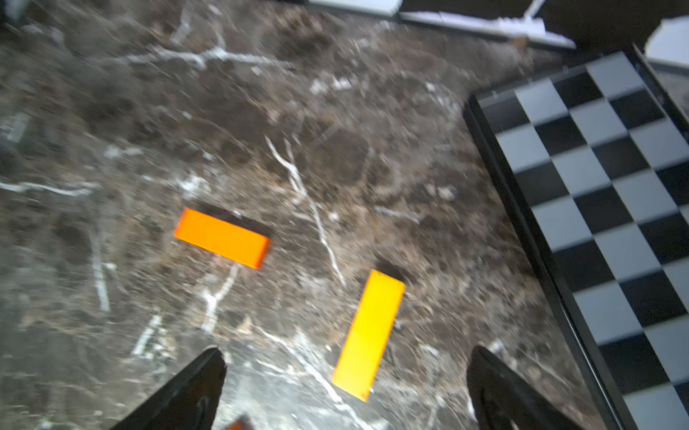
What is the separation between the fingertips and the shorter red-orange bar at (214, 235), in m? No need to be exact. roughly 0.19m
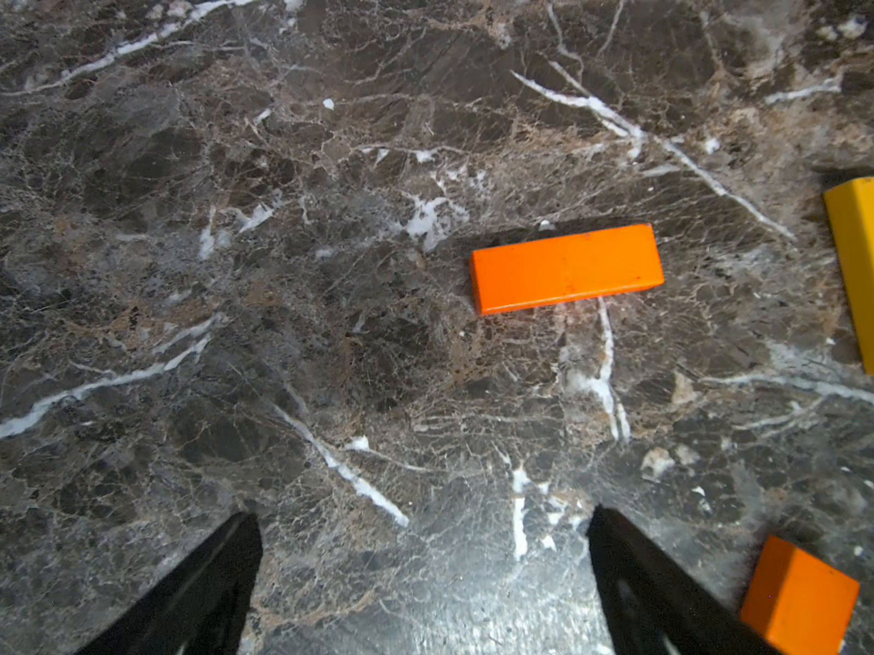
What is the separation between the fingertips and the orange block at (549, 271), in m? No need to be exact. roughly 0.12m
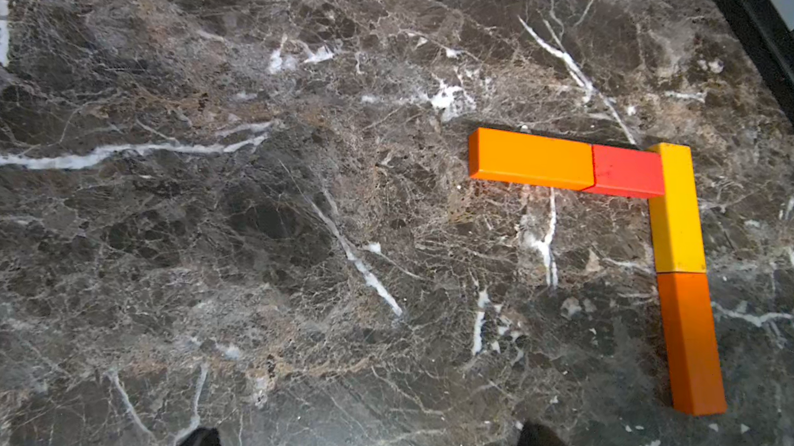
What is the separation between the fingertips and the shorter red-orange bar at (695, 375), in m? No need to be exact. roughly 0.28m
